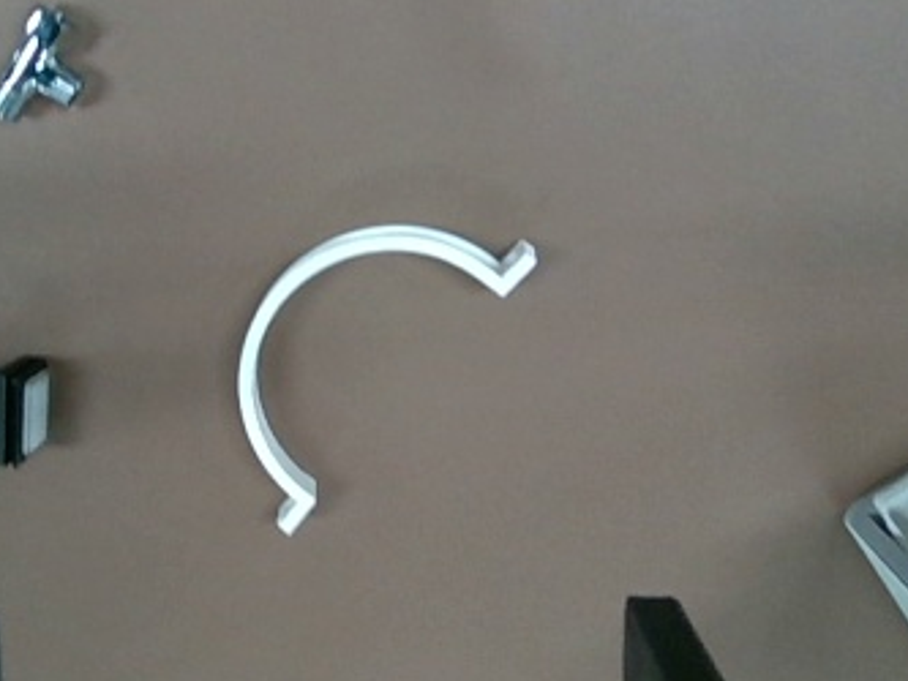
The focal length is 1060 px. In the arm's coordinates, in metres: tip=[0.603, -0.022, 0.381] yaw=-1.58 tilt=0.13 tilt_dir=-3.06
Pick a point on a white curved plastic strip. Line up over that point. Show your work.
White curved plastic strip: pixel (500, 273)
Spot straight below the gripper: (354, 181)
Gap right in the picture ≈ 0.072 m
Gap up in the picture ≈ -0.045 m
Picture right, in the arm's axes = (cos(yaw), sin(yaw)) = (cos(-1.58), sin(-1.58)) = (-0.009, -1.000)
Picture up, in the arm's axes = (-sin(yaw), cos(yaw)) = (1.000, -0.009)
Move = gap right · picture right + gap up · picture up = 0.072 · (-0.009, -1.000) + (-0.045) · (1.000, -0.009) = (-0.046, -0.072) m
New position = tip + move = (0.603, -0.022) + (-0.046, -0.072) = (0.557, -0.094) m
Distance to move = √((-0.046)² + (-0.072)²) = 0.085 m
Lined up to begin with (within 0.02 m)? 0.085 ≥ 0.02, so no
